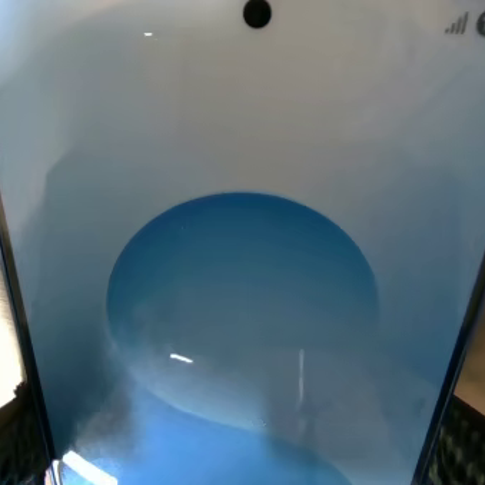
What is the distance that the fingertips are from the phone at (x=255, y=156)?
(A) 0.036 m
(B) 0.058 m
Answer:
(B) 0.058 m
